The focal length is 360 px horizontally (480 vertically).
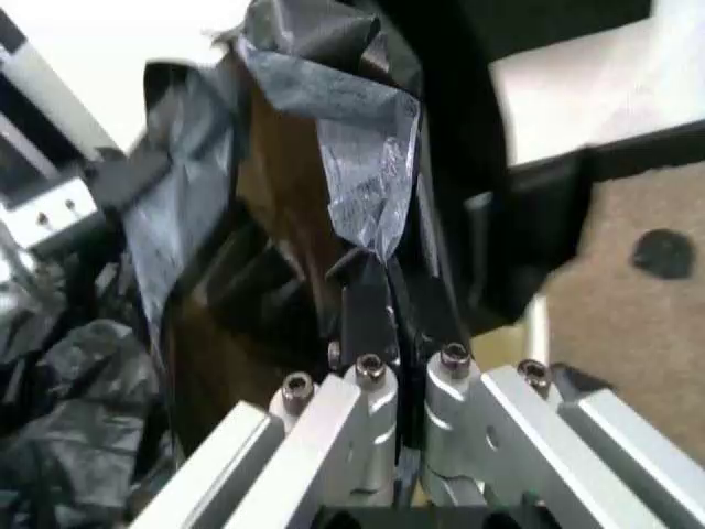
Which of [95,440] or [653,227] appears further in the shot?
[95,440]

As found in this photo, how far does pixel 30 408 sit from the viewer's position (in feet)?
2.373

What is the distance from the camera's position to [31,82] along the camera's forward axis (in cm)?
88.5

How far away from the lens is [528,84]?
452 millimetres

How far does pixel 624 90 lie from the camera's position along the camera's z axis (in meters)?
0.438

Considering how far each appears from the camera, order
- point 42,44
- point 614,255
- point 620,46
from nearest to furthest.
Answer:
point 620,46 → point 614,255 → point 42,44

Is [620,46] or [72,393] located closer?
[620,46]

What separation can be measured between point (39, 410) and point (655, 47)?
110.0 cm

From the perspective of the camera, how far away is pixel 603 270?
49.7cm

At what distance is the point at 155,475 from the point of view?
2.105 ft

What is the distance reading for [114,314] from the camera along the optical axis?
84.1 centimetres

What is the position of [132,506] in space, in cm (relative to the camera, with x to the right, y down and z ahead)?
(-37.6, 30.9, 61.6)

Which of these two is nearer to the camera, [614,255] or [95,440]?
[614,255]

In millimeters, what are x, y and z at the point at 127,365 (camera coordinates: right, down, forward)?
(-484, 157, 775)

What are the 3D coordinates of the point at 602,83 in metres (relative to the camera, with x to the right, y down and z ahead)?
(0.313, -0.172, 0.436)

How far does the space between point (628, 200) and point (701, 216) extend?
0.263 feet

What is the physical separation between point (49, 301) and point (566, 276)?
3.479 ft

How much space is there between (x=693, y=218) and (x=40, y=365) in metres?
1.156

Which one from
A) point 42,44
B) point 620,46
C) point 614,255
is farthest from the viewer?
point 42,44

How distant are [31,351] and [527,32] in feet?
3.319

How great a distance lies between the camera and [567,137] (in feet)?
1.616

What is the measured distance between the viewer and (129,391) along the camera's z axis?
0.735 meters

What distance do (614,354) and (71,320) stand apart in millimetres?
1075
